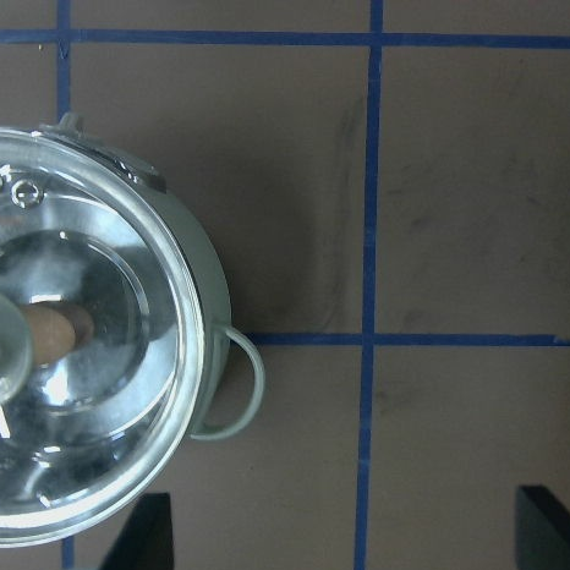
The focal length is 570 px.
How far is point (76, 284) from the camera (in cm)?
39.6
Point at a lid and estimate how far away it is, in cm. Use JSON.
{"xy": [37, 247], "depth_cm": 39.2}
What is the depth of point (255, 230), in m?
0.45
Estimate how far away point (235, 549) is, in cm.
46.8
